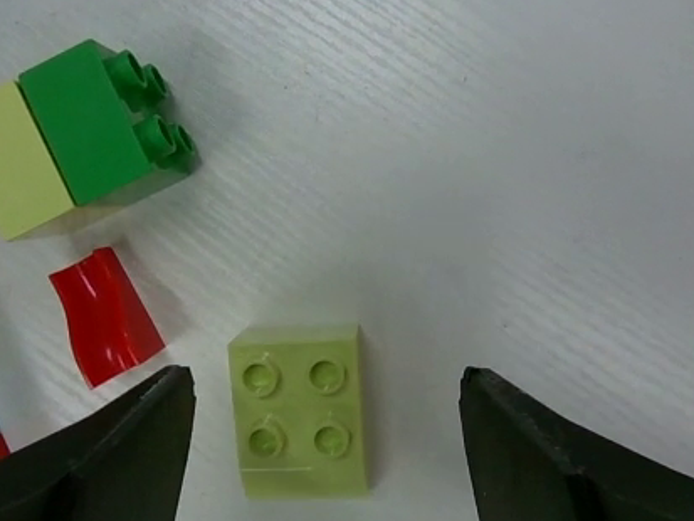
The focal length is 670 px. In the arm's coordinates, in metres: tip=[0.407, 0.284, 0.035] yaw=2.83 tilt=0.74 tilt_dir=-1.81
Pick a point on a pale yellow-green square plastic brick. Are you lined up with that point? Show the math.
Pale yellow-green square plastic brick: at (301, 409)
Spot straight below the gripper: (327, 370)
Error right in the picture ≈ -0.006 m
Error up in the picture ≈ -0.009 m
Picture right, in the arm's axes = (cos(yaw), sin(yaw)) = (cos(2.83), sin(2.83)) = (-0.952, 0.307)
Picture up, in the arm's axes = (-sin(yaw), cos(yaw)) = (-0.307, -0.952)
Move = error right × picture right + error up × picture up = -0.006 × (-0.952, 0.307) + (-0.009) × (-0.307, -0.952) = (0.008, 0.007) m
Goal = tip + move = (0.407, 0.284) + (0.008, 0.007) = (0.415, 0.291) m
Distance to move = √(0.008² + 0.007²) = 0.011 m
Lined up (within 0.02 m)? 0.011 < 0.02, so yes
